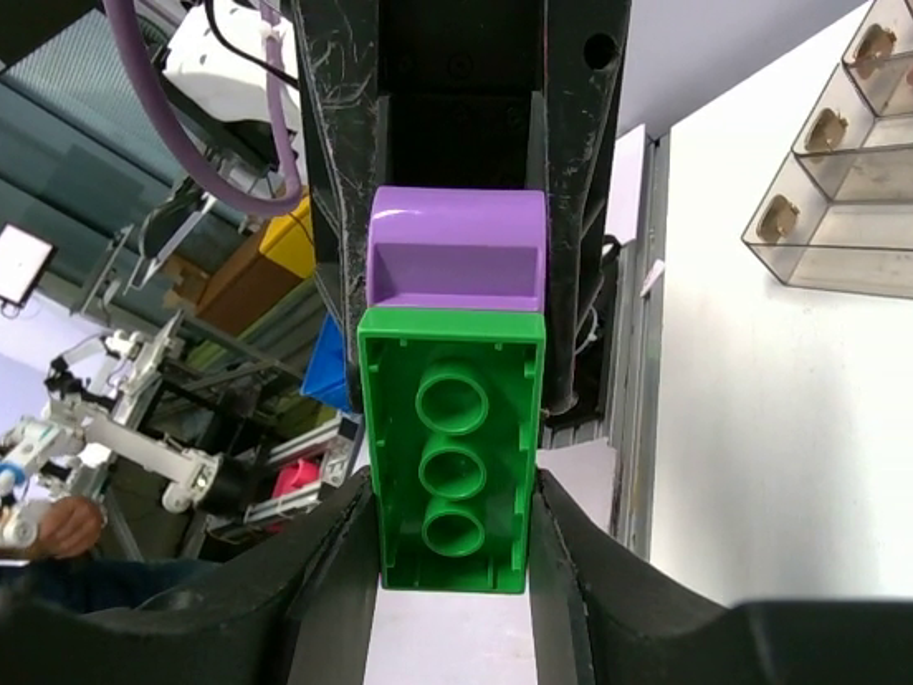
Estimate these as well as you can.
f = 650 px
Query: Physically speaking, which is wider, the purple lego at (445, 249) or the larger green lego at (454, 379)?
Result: The larger green lego.
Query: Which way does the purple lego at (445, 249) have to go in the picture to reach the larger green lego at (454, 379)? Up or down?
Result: Down.
